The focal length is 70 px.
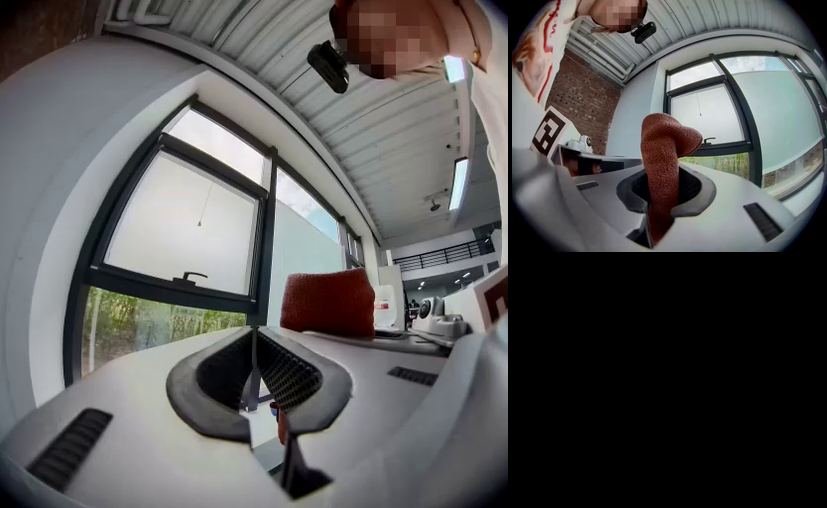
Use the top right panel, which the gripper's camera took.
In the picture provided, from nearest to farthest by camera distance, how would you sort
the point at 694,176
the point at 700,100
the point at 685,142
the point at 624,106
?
the point at 694,176 → the point at 685,142 → the point at 700,100 → the point at 624,106

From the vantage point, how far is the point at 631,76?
152.8 centimetres

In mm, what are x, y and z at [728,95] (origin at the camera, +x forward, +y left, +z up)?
(726, -716, 353)

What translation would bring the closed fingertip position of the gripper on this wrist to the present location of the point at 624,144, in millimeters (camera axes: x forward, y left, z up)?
(705, 528, -176)

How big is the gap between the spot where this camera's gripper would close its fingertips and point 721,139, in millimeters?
767

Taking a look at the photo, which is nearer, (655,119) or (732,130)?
(655,119)

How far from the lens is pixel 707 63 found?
3.448 ft

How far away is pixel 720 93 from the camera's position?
79.5cm

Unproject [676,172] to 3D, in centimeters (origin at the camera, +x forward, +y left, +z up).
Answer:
(7.1, -0.8, -5.0)

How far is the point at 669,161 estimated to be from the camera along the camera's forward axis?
0.227 feet

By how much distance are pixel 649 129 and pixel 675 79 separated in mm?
1475

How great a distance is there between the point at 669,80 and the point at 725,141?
1.341m

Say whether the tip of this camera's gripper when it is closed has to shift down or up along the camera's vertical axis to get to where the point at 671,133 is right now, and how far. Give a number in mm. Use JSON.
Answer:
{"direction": "up", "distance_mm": 45}

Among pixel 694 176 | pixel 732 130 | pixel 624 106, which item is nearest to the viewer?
pixel 694 176

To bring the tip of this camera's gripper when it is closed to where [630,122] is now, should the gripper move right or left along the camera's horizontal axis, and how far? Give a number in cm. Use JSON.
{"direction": "left", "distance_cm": 48.7}

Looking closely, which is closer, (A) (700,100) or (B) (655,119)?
(B) (655,119)

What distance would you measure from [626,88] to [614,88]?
0.997 ft

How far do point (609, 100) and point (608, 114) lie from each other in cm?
33.2

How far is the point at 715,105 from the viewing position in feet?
2.592

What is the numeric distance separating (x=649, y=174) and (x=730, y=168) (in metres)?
0.861

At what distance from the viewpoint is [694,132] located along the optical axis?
92 mm

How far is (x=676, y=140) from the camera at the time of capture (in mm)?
82

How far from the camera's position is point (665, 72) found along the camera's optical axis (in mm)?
1311

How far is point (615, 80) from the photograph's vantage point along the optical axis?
56.19 inches

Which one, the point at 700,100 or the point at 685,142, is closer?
the point at 685,142

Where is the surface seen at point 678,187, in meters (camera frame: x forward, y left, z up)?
(0.068, -0.010, -0.068)

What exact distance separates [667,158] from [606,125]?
66.05 inches
